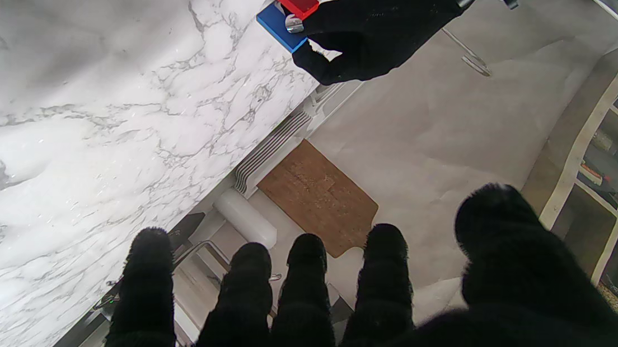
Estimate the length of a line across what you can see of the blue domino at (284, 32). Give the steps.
True span ~ 4.6 cm
Endpoints: (263, 9), (298, 47)
Span in pixels = sqrt((298 - 263)**2 + (47 - 9)**2) = 52 px
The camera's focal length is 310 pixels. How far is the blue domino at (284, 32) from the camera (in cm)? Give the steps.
Distance = focal length * true span / span in pixels = 310 * 4.6 / 52 = 27.4 cm
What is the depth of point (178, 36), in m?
0.200
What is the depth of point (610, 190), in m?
0.730
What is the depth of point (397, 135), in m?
0.789
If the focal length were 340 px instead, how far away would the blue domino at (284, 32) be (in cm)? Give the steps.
Distance = focal length * true span / span in pixels = 340 * 4.6 / 52 = 30.1 cm
